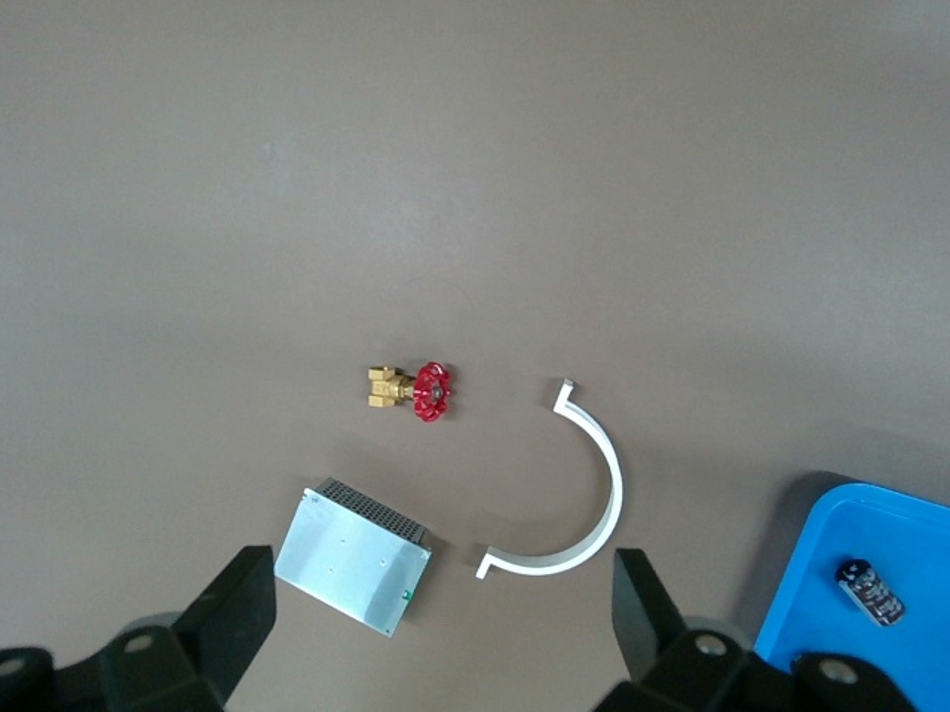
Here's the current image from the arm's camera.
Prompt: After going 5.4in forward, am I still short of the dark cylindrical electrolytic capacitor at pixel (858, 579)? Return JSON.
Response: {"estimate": true}

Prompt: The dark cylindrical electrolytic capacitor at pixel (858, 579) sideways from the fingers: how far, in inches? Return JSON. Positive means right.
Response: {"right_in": 12.4}

